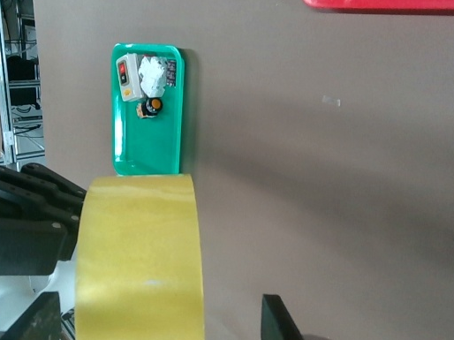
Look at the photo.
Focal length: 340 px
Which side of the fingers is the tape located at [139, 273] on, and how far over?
The TCP must translate sideways to align with the tape located at [139, 273], by 10 mm left.

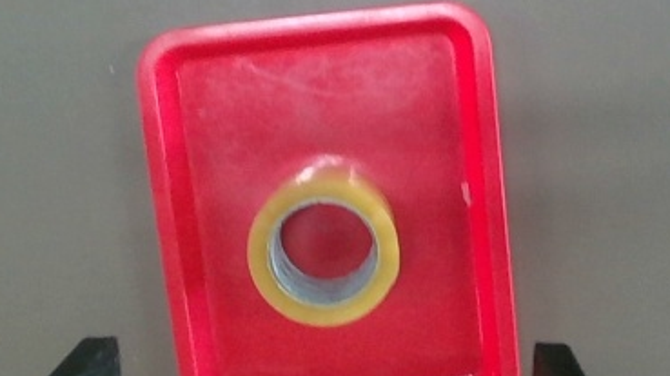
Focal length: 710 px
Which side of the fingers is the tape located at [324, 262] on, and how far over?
The TCP must translate sideways to align with the tape located at [324, 262], by 31 mm left.

